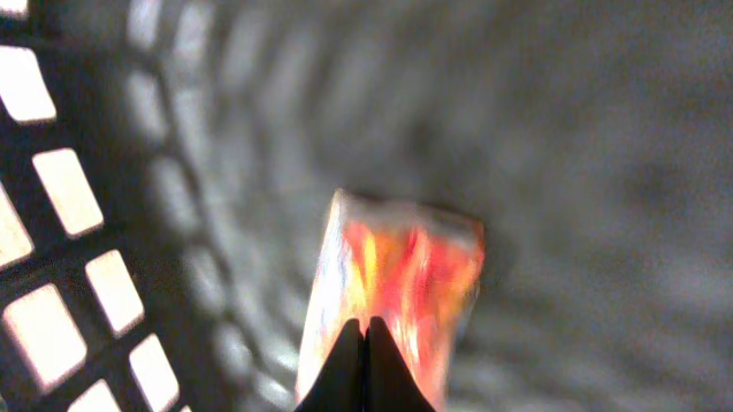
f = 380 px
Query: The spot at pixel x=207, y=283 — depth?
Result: Somewhere near 6.0 inches.
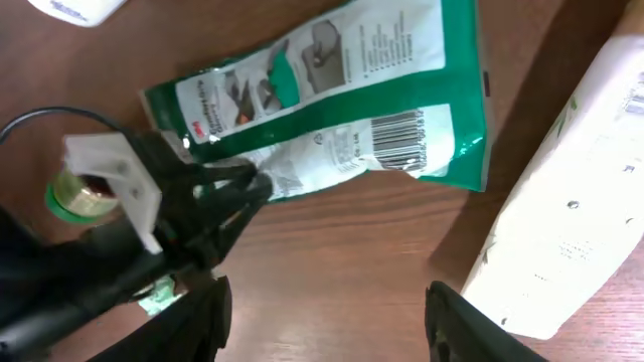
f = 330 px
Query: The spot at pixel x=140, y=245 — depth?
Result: Somewhere near 8.7 inches.
